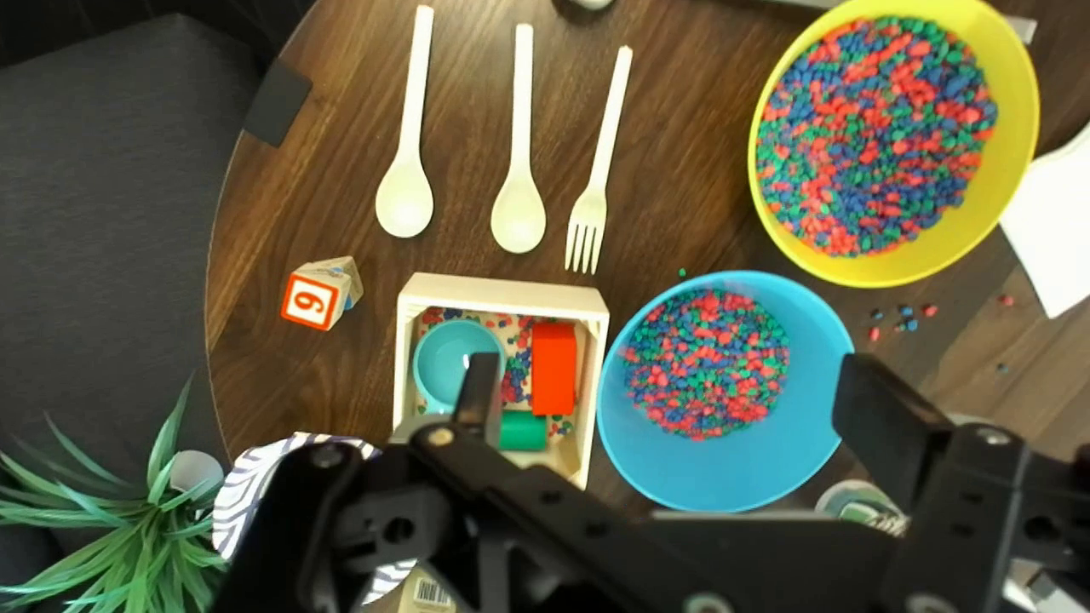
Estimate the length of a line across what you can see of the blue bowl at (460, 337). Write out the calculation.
True span ≈ 6.2 cm
Opposite edges: (417, 386), (493, 335)
Span in pixels = √((493 - 417)² + (386 - 335)²) = 92 px
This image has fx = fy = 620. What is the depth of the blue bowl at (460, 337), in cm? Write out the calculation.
Depth = focal length × true span / span in pixels = 620 × 6.2 / 92 = 41.8 cm
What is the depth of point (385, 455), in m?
0.117
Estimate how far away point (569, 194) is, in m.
0.435
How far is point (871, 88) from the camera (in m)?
0.402
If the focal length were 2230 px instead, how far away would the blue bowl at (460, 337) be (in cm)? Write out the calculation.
Depth = focal length × true span / span in pixels = 2230 × 6.2 / 92 = 150.3 cm
